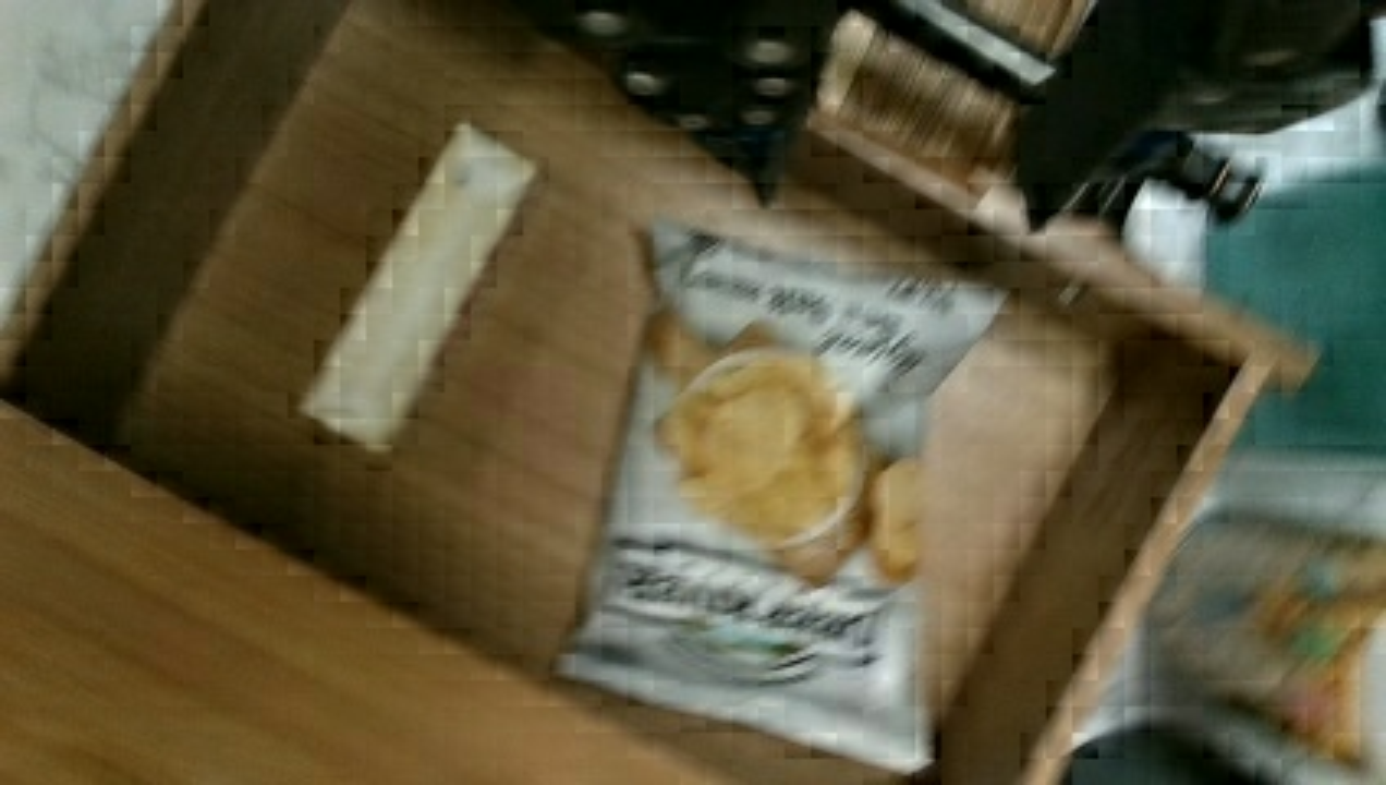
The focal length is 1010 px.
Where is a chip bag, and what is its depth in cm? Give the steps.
Position in the image: (753, 610)
Edge pixels: (741, 722), (841, 265)
Size in the image = √((841 − 741)² + (722 − 265)²) = 468 px
True size ≈ 16.9 cm
Distance from the camera = focal length × true size ÷ size in the image = 1010 × 16.9 ÷ 468 = 36.5 cm
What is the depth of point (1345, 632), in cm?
32.8
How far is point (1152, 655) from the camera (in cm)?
41.3
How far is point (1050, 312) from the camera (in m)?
0.38
